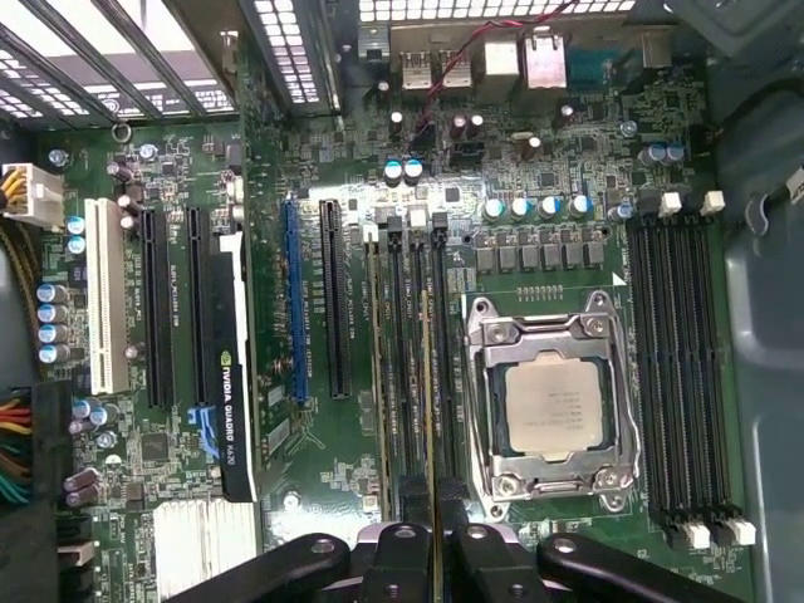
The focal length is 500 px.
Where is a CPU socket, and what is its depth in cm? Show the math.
Position in the image: (550, 426)
Edge pixels: (545, 315), (557, 496)
Apparent size = sqrt((557 - 545)^2 + (496 - 315)^2) = 181 px
Actual size ≈ 8.3 cm
Distance = focal length * actual size / apparent size = 500 * 8.3 / 181 = 22.9 cm
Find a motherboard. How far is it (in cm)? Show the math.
Position in the image: (333, 325)
Edge pixels: (42, 326), (728, 321)
Apparent size = sqrt((728 - 42)^2 + (326 - 321)^2) = 686 px
Actual size ≈ 31.8 cm
Distance = focal length * actual size / apparent size = 500 * 31.8 / 686 = 23.2 cm
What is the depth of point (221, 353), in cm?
16.2
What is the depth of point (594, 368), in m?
0.227
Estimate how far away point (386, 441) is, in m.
0.229
